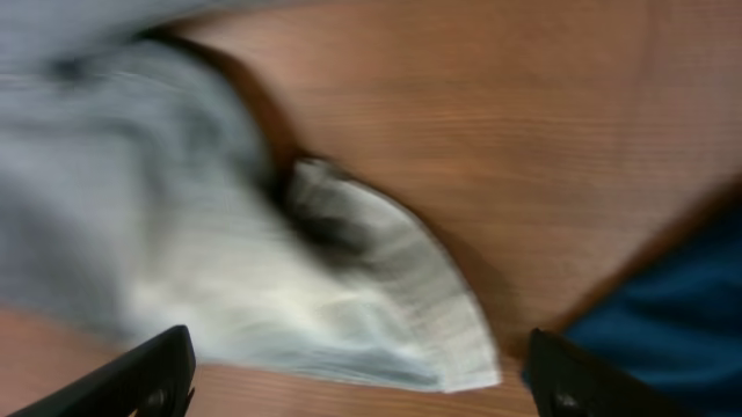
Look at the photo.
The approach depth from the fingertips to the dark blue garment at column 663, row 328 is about 8 cm.
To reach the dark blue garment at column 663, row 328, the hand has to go right.
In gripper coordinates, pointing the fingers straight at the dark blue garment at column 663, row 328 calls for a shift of 15 cm right and 7 cm down.
